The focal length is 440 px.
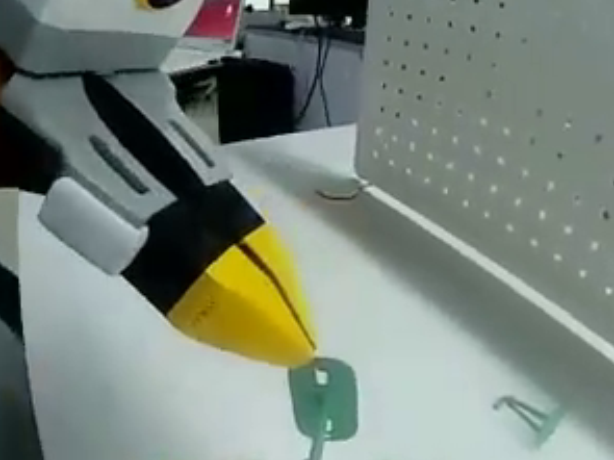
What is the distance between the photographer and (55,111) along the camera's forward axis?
4.48 inches

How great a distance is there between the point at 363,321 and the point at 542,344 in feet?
0.466

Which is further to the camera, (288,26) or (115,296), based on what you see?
(288,26)

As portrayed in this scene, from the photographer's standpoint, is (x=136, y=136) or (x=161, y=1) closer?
(x=161, y=1)

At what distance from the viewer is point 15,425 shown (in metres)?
0.207

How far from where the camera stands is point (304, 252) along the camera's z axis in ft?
1.290

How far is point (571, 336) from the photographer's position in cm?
30.2

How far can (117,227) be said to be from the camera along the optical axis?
0.373ft

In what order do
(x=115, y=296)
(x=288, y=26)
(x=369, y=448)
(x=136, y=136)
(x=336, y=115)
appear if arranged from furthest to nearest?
(x=288, y=26), (x=336, y=115), (x=115, y=296), (x=369, y=448), (x=136, y=136)

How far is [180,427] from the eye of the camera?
227 millimetres

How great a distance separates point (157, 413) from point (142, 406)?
0.011m

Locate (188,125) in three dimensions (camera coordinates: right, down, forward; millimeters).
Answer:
(-48, -42, 170)

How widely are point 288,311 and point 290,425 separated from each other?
128 mm

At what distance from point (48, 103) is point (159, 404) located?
19.2cm

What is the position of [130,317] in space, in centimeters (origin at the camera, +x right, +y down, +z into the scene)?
(-13.2, 6.4, 30.5)

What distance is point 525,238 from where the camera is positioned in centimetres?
33.8

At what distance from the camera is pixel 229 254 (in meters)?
0.133

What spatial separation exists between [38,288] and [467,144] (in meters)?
0.395

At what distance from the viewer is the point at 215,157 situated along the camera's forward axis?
0.168 m

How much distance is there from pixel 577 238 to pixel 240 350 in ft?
0.922

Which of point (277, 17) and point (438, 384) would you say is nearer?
point (438, 384)

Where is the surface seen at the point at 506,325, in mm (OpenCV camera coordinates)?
(157, 73, 315)

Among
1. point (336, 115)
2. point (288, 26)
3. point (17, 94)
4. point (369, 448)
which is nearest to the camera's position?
point (17, 94)
